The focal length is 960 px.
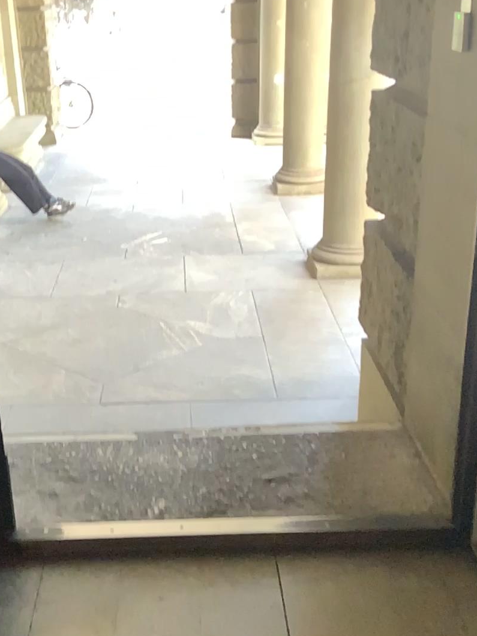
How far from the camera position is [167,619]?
2.23 m

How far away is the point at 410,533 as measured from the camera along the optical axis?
8.25ft

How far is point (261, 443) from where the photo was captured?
3.05 meters

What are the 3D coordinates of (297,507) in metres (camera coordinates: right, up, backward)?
(0.16, -0.52, -2.62)

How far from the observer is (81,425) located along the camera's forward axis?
4.91 meters

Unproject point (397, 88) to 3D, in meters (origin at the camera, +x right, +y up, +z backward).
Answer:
(0.53, 0.77, -3.34)

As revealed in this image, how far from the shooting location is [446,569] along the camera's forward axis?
242cm

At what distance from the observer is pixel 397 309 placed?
3.42 m

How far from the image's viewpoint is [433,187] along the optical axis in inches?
117

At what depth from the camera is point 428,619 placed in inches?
87.5

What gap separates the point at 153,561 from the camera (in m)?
2.44

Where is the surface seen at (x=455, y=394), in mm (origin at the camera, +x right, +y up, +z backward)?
(558, -199, -2500)

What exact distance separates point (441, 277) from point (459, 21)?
72cm
